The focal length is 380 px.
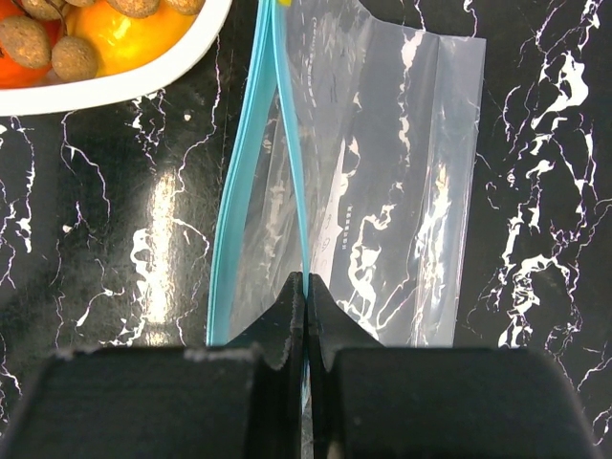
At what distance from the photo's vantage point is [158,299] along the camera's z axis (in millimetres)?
297

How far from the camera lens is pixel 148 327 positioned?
0.301m

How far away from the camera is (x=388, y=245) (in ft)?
0.971

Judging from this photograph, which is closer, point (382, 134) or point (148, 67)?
point (148, 67)

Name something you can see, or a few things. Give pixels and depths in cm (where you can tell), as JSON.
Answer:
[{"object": "clear plastic bag", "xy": [402, 172]}, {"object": "zip-top bag", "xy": [402, 143], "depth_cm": 28.1}]

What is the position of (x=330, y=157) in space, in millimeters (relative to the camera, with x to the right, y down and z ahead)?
(15, -57, 279)

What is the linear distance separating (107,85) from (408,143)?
0.657ft

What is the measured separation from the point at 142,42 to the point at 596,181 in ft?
1.112

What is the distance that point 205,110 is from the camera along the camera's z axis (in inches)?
10.67

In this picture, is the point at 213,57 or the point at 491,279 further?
the point at 491,279

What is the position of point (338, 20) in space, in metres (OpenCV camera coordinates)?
(0.020, -0.149, 0.261)

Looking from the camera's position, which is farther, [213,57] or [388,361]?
[213,57]

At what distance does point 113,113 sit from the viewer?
10.57 inches

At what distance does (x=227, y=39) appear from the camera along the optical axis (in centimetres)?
26.3

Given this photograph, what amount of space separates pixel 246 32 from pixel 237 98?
45mm

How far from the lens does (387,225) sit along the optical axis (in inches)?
11.53

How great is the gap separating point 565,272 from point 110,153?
37.1 cm

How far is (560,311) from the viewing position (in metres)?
0.313
